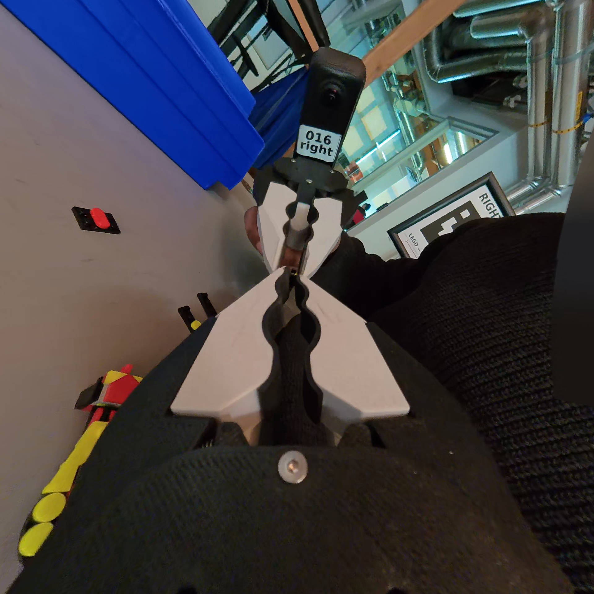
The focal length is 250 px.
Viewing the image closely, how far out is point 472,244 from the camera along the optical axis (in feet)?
0.859

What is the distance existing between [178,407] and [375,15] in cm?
551.3

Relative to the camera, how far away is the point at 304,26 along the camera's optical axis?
1.141 meters

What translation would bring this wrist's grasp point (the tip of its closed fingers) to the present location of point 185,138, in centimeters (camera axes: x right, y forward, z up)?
(-12.7, 13.0, 16.6)

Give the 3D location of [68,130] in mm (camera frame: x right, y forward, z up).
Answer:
(-178, 194, 130)

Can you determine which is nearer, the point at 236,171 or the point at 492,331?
the point at 492,331

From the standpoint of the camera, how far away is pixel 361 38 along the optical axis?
4591mm

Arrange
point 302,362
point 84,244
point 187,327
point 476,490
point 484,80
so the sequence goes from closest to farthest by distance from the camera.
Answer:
1. point 476,490
2. point 84,244
3. point 187,327
4. point 302,362
5. point 484,80

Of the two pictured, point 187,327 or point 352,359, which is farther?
point 187,327

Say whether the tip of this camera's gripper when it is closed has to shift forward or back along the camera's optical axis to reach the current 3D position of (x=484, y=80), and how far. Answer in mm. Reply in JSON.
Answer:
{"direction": "forward", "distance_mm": 2914}

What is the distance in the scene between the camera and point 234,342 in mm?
85

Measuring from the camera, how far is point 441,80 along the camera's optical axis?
302.7 cm

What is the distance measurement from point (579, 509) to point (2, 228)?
303mm

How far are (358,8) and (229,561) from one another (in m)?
6.948

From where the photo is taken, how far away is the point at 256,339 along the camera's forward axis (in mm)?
86

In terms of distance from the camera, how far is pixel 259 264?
0.360 m

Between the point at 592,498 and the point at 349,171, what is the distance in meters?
5.501

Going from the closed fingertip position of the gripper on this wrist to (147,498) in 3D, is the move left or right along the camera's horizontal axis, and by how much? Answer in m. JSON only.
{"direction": "left", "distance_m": 0.027}

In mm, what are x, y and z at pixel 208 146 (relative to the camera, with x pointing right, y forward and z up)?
(-103, 291, 176)

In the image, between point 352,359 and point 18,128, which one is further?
point 18,128

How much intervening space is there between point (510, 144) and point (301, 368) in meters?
3.468

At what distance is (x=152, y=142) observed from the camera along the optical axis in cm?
28.5

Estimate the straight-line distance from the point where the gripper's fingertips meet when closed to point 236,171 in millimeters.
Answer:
229

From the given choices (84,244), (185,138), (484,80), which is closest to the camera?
(84,244)

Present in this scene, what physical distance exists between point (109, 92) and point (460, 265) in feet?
1.272

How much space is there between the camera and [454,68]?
9.317 ft

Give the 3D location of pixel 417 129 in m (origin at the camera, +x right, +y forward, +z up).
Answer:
(2.194, 4.550, 3.053)
